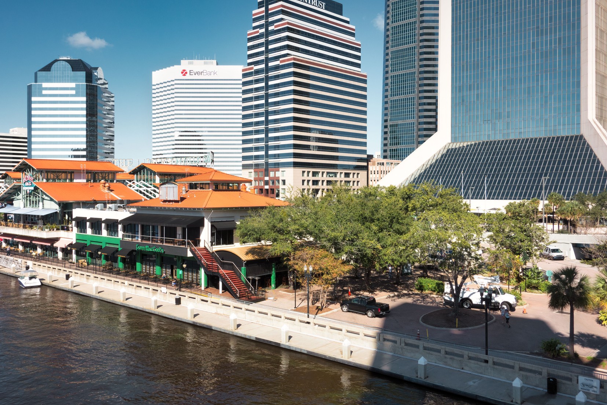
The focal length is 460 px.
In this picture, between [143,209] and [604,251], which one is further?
[143,209]

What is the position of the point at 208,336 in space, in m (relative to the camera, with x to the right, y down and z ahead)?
(-7.54, 10.63, 36.22)

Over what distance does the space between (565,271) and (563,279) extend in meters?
0.52

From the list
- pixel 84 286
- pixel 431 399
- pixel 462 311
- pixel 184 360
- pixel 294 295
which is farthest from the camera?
pixel 84 286

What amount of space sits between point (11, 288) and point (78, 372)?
34.1 m

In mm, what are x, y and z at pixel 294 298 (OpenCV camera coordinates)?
(-844, 8980, 42840)

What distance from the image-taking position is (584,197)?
2992 inches

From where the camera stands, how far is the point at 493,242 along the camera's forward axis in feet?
157

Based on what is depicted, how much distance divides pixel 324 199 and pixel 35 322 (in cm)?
3182

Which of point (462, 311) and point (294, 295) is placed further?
point (294, 295)

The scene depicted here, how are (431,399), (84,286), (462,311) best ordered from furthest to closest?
1. (84,286)
2. (462,311)
3. (431,399)

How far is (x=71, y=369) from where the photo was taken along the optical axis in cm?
2988

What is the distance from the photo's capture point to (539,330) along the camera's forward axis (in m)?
34.3

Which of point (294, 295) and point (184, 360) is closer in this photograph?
point (184, 360)

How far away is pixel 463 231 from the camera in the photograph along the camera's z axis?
35750mm

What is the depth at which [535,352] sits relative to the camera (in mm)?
29381

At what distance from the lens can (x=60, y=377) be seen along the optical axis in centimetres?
2866

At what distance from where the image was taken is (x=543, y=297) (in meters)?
45.8

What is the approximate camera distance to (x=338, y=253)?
140 feet

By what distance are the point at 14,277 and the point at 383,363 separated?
57987 millimetres

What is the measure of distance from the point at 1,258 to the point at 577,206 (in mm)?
89878

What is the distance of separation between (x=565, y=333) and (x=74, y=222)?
63.9 meters

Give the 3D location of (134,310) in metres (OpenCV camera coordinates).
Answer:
(-16.59, 10.60, 44.71)
